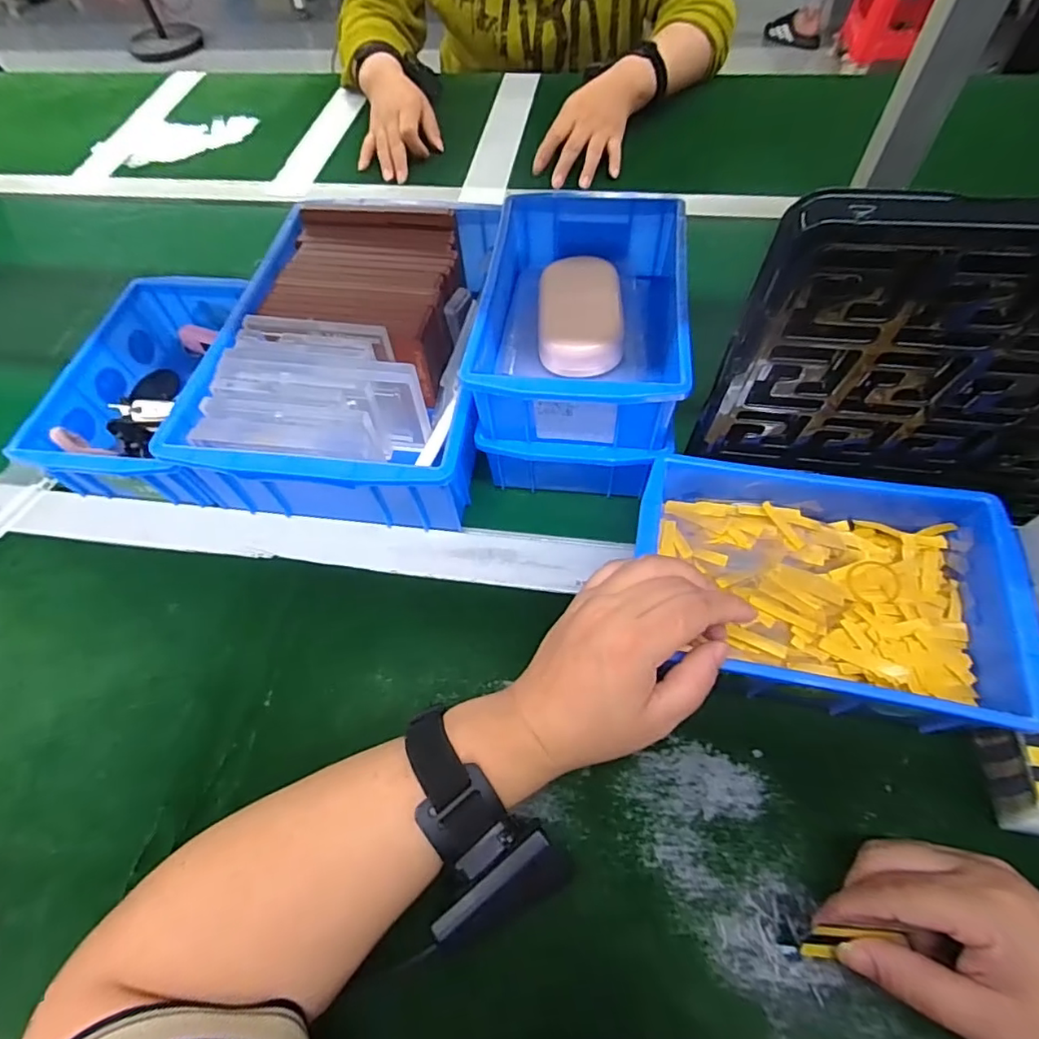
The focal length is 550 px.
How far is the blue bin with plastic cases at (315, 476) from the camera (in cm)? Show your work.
Opposite edges: (152, 447), (476, 449)
Physical size ≈ 25.8 cm
Size in the image = √((476 - 152)² + (449 - 447)²) = 324 px
Depth = focal length · physical size / size in the image = 550 · 25.8 / 324 = 43.8 cm
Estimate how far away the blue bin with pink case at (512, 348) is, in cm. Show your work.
Opposite edges: (576, 194), (576, 444)
Physical size ≈ 17.2 cm
Size in the image = 444 - 194 = 250 px
Depth = focal length · physical size / size in the image = 550 · 17.2 / 250 = 37.8 cm
